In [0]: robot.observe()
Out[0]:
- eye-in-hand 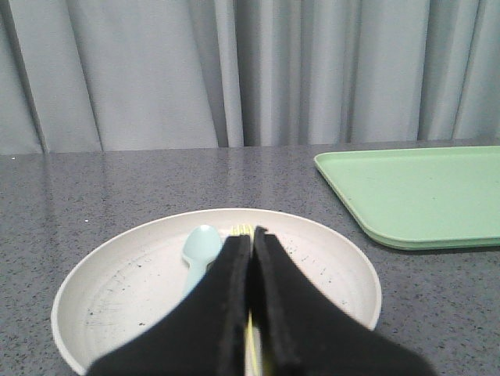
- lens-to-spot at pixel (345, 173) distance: 50.9 centimetres
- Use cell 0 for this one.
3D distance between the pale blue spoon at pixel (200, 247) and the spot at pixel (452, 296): 18.7 centimetres
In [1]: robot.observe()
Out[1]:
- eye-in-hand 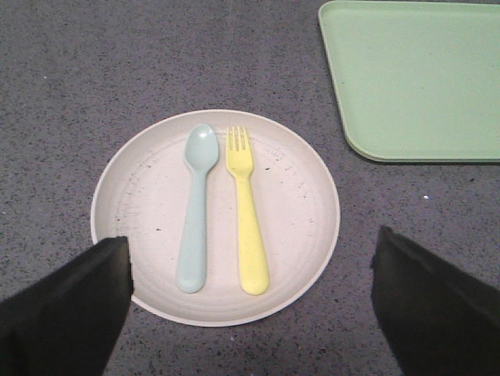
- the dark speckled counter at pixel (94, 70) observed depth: 43.4 centimetres
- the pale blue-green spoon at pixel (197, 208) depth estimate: 32.8 centimetres
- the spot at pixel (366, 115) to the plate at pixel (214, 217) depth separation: 7.5 centimetres
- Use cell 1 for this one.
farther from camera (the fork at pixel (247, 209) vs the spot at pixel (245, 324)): the fork at pixel (247, 209)
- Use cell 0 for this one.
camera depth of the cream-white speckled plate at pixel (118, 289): 27.3 centimetres
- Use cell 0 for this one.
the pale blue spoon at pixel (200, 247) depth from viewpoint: 31.3 centimetres
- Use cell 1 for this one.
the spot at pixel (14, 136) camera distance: 37.4 centimetres
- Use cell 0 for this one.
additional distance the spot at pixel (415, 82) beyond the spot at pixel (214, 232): 32.0 centimetres
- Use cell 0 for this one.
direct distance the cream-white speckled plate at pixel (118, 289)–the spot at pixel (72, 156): 42.1 centimetres
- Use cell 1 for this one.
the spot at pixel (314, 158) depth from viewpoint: 34.5 centimetres
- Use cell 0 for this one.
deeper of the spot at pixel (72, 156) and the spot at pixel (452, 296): the spot at pixel (72, 156)
